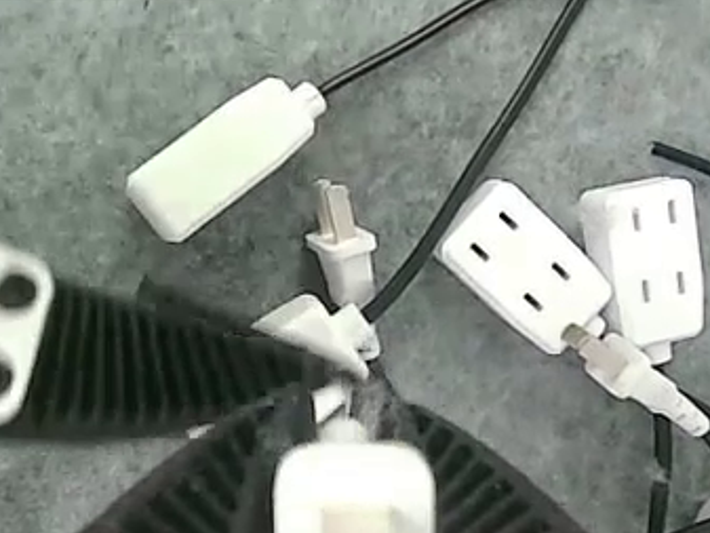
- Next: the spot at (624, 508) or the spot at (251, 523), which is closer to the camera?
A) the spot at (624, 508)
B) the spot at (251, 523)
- B)
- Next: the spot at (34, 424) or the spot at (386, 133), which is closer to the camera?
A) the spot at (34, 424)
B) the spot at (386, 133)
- A)
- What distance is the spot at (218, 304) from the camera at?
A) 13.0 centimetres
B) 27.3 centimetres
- B)
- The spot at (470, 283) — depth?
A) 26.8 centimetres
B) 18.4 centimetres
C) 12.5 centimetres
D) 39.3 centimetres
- A)
